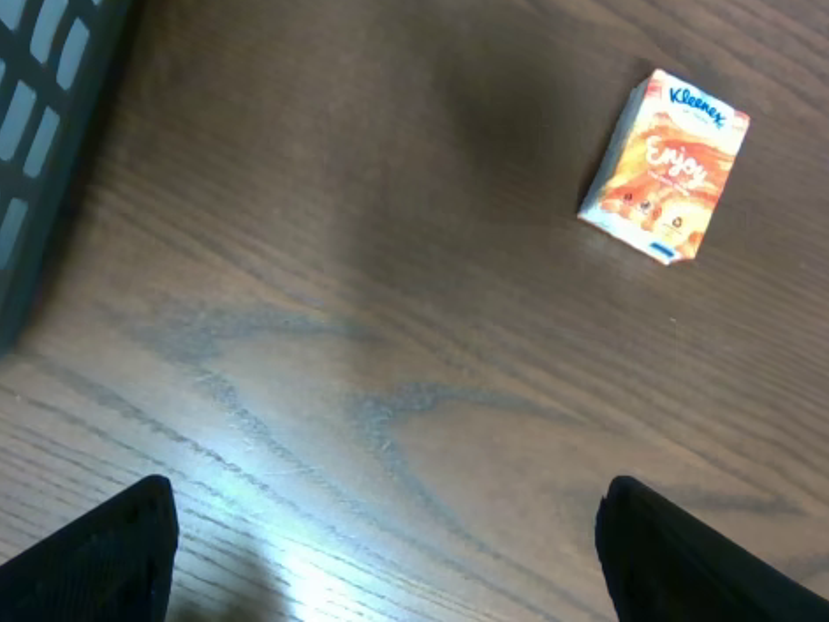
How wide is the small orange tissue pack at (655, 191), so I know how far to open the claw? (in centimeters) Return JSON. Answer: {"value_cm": 5.2}
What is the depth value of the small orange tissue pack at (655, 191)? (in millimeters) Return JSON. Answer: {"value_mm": 248}
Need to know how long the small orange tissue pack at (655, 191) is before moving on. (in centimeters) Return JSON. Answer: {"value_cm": 7.5}
